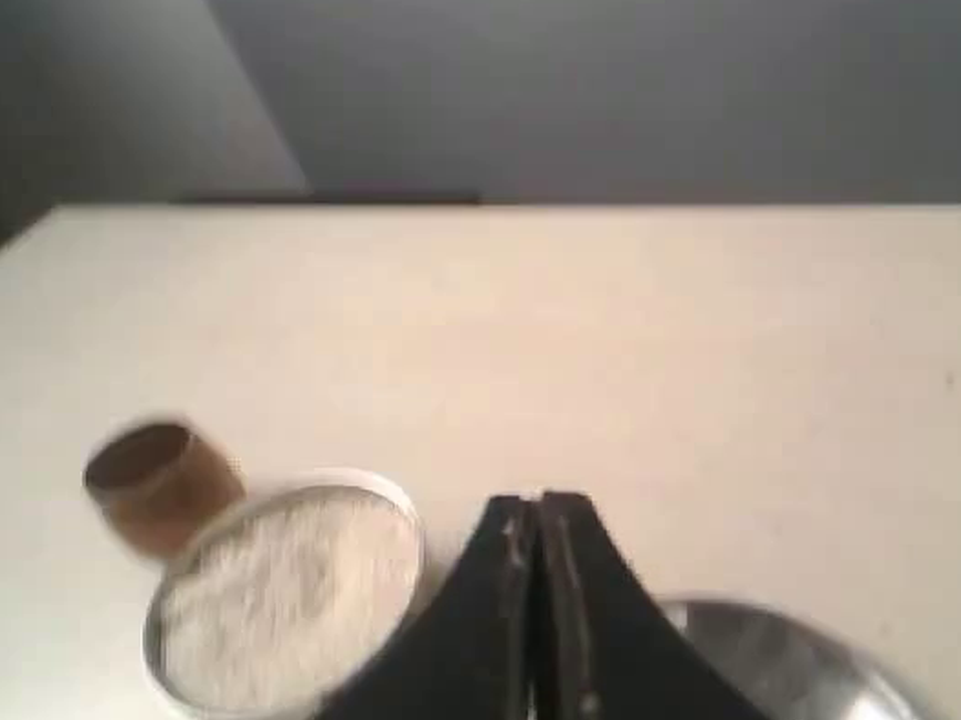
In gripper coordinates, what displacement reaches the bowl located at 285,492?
left 5.3 in, down 7.2 in, forward 12.5 in
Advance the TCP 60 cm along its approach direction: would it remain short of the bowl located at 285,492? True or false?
false
